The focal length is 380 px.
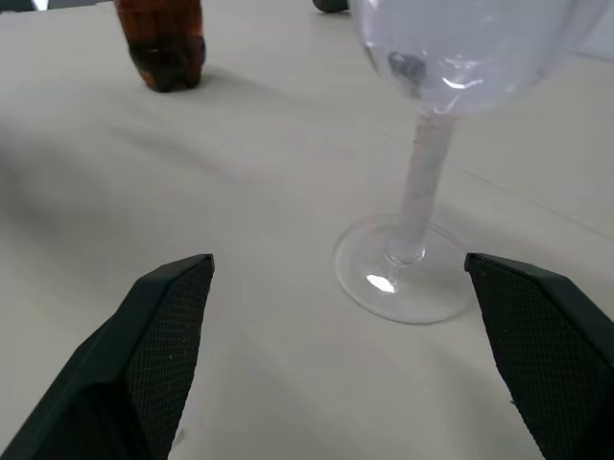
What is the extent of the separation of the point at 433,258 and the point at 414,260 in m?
0.01

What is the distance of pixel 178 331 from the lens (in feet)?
0.25

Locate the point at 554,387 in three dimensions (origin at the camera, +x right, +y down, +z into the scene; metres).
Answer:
(0.045, 0.028, 0.067)

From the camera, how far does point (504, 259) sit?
9.2 centimetres

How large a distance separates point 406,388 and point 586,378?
81 mm

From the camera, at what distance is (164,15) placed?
30.5 cm

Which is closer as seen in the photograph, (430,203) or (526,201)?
(430,203)

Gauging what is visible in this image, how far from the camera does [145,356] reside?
0.06 metres

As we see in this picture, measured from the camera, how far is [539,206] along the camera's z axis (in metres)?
0.23

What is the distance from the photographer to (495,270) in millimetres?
88

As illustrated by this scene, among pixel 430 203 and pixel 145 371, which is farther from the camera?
pixel 430 203

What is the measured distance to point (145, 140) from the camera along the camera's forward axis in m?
0.28

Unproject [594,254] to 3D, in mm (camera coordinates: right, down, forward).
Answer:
(157, 13, 200)

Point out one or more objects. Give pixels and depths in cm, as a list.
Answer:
- stem (424, 183): 15.0 cm

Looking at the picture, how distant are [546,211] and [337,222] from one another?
0.426 ft

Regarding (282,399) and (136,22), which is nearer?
(282,399)

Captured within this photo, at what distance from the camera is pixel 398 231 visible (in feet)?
0.61

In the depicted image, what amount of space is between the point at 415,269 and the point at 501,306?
0.333ft
